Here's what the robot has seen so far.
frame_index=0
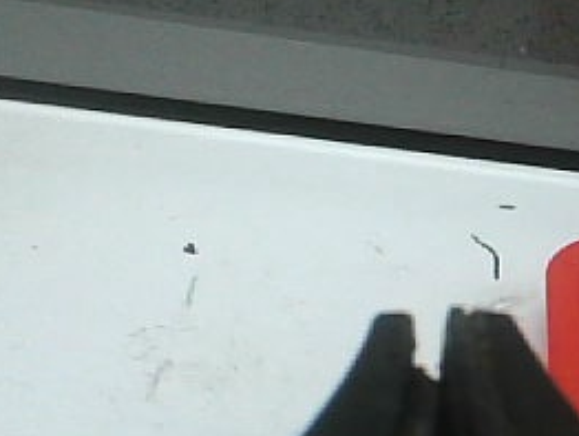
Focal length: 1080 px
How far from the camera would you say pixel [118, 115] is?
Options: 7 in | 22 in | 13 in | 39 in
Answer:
22 in
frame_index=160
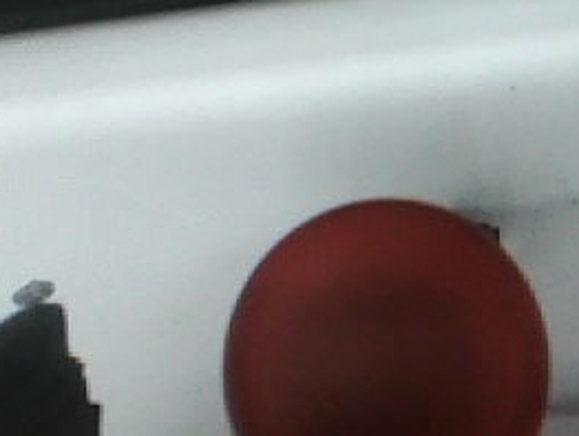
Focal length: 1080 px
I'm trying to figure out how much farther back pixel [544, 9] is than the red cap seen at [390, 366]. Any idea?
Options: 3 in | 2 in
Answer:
3 in
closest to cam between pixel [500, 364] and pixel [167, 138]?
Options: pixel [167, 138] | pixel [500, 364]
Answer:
pixel [500, 364]
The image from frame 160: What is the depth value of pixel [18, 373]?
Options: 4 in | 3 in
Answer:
4 in
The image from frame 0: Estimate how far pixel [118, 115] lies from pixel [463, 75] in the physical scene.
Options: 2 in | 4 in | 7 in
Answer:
7 in
